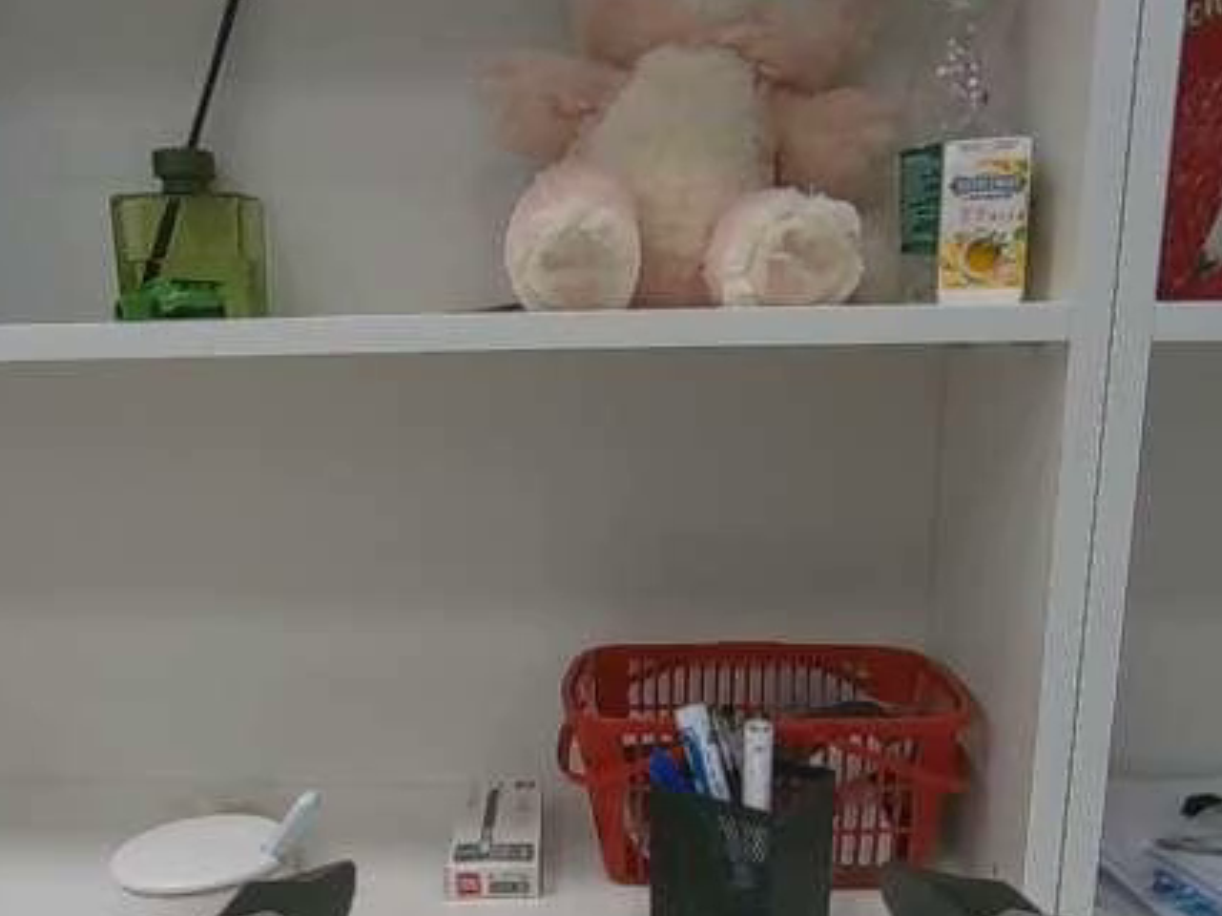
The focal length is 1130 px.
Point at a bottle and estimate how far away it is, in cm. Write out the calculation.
Location: (187, 239)
Edges: (116, 235), (264, 230)
Apparent size = √((264 − 116)² + (235 − 230)²) = 148 px
Physical size ≈ 10.0 cm
Depth = focal length × physical size ÷ apparent size = 1130 × 10.0 ÷ 148 = 76.4 cm
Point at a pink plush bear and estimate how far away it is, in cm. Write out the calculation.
Location: (708, 150)
Edges: (496, 115), (885, 115)
Apparent size = 885 − 496 = 389 px
Physical size ≈ 22.5 cm
Depth = focal length × physical size ÷ apparent size = 1130 × 22.5 ÷ 389 = 65.4 cm
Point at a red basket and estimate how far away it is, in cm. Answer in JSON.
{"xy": [897, 759], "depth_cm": 66.6}
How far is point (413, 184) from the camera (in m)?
0.771
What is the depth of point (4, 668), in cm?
88.0
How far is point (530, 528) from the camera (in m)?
0.823
